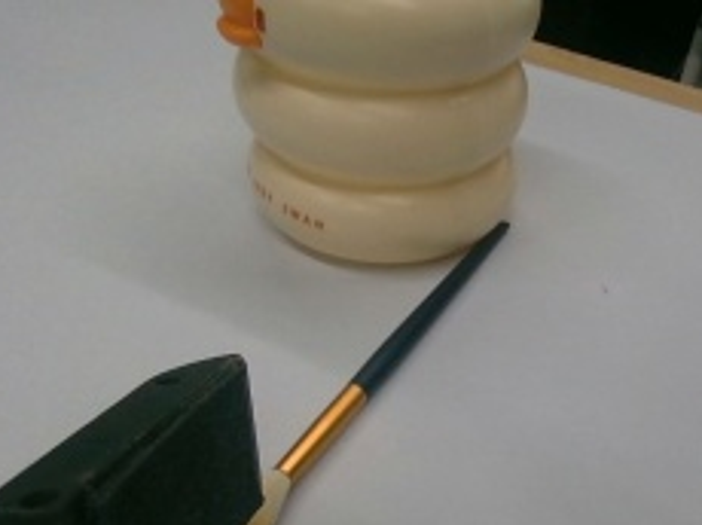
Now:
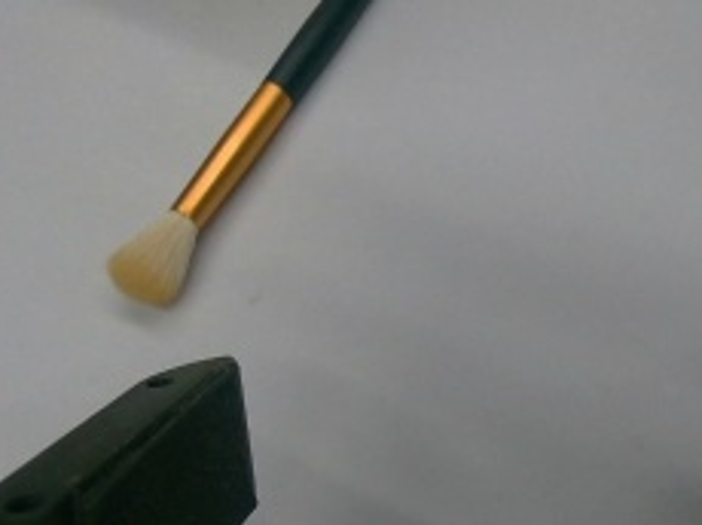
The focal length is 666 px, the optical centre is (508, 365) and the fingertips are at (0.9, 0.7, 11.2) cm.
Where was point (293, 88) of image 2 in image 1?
[370, 387]
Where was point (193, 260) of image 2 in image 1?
[284, 508]
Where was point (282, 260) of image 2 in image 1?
[352, 513]
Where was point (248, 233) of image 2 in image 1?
[327, 492]
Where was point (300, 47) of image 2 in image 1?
[379, 358]
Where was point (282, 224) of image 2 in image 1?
[353, 485]
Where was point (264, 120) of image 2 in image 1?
[346, 410]
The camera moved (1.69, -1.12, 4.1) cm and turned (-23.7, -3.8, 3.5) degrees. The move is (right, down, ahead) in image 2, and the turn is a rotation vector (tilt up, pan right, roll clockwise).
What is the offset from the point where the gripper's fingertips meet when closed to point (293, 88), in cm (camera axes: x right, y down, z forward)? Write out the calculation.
In image 1: (370, 387)
Lens distortion: small
Corrected for the turn = (370, 387) rotated by (23.7, 3.8, -3.5) degrees = (401, 108)
Disparity in x = 401 - 293 = 108 px
Pixels from centre = 401 - 508 = -107 px
Depth = (focal length × move right - pixels from centre × move ahead) / disparity = (666 × 1.69 - (-107) × 4.1) / 108 = (1125.54 - (-438.7)) / 108 = 1564.24 / 108 = 14.5 cm
Right of the camera = (x - centre x) × depth / focal length = (293 - 508) × 14.5 / 666 = -4.7 cm
Down from the camera = (y - centre y) × depth / focal length = (88 - 365) × 14.5 / 666 = -6.0 cm
Offset = (right, down, depth) - fingertips = (-4.7, -6.0, 14.5) - (0.9, 0.7, 11.2) = (-5.6, -6.7, 3.3) cm
Between the fingers? no
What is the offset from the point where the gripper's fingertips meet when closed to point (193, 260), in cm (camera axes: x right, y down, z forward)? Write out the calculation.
In image 1: (284, 508)
Lens distortion: small
Corrected for the turn = (284, 508) rotated by (23.7, 3.8, -3.5) degrees = (334, 240)
Disparity in x = 334 - 193 = 141 px
Pixels from centre = 334 - 508 = -174 px
Depth = (focal length × move right - pixels from centre × move ahead) / disparity = (666 × 1.69 - (-174) × 4.1) / 141 = (1125.54 - (-713.4)) / 141 = 1838.94 / 141 = 13.0 cm
Right of the camera = (x - centre x) × depth / focal length = (193 - 508) × 13.0 / 666 = -6.1 cm
Down from the camera = (y - centre y) × depth / focal length = (260 - 365) × 13.0 / 666 = -2.0 cm
Offset = (right, down, depth) - fingertips = (-6.1, -2.0, 13.0) - (0.9, 0.7, 11.2) = (-7.0, -2.7, 1.8) cm
Between the fingers? no
